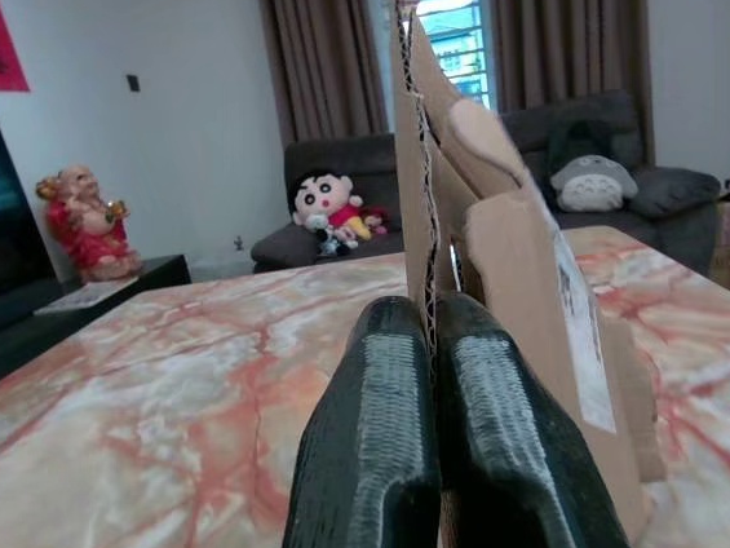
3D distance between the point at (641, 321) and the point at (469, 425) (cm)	49.8
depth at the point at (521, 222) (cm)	14.8
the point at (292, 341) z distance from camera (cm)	58.8
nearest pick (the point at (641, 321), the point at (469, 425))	point at (469, 425)
